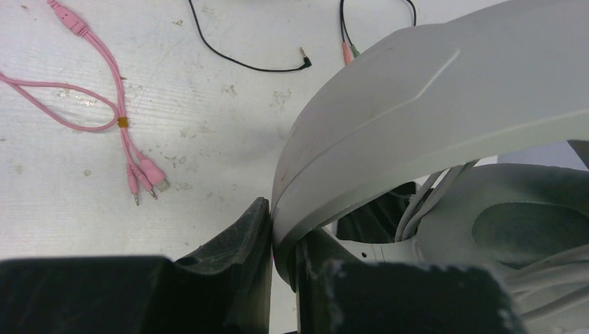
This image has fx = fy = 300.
Estimate depth: pixel <66, 154>. In centimeters, please. 31.7
Would you say pixel <276, 220> is behind pixel <167, 124>, depth-wise, from the camera's view? no
What is the Euclidean distance between pixel <335, 113> and pixel <66, 154> in centimeters? 33.5
Estimate how far from the lens pixel <210, 132> is. In centimeters, please. 37.8
What depth would a depth sensor at the camera report for pixel <346, 86> in centimeters? 10.2
is pixel <335, 113> further away than 7 centimetres from cam yes
Calculate the distance from pixel <346, 86> to pixel <167, 124>. In centimeters, please. 30.5
Depth reading at pixel <419, 39> in centimeters? 9.2
